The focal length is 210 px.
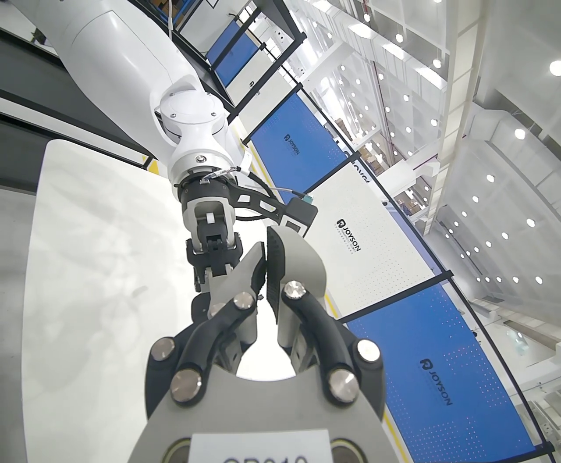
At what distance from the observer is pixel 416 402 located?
4.189ft

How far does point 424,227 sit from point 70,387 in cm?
562.0

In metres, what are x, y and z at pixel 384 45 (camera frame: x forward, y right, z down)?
(2.908, 1.575, -2.503)

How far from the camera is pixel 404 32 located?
269.4 cm

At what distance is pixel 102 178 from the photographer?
0.35 metres

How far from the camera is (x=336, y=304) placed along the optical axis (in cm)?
146.9

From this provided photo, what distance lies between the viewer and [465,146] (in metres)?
3.13

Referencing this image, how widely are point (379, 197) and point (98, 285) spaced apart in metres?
1.48

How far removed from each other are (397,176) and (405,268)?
2601 mm

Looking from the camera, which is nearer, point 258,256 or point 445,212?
point 258,256

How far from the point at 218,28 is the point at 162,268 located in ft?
8.88

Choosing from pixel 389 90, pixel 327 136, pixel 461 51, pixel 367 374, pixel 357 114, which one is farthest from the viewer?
pixel 357 114

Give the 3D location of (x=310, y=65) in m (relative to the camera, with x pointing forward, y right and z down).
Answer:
(3.794, 0.658, -2.813)

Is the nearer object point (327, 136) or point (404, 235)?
point (404, 235)

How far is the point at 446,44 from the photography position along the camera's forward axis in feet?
7.40

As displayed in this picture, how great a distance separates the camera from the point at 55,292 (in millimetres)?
229

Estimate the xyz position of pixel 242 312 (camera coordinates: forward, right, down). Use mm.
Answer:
(77, -12, 34)

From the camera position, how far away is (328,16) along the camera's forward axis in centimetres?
337.4

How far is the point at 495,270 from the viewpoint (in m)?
4.10

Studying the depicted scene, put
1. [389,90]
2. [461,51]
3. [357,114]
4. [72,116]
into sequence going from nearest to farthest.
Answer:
[72,116], [461,51], [389,90], [357,114]

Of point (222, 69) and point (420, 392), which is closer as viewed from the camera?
point (420, 392)

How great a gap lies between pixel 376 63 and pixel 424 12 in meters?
1.20
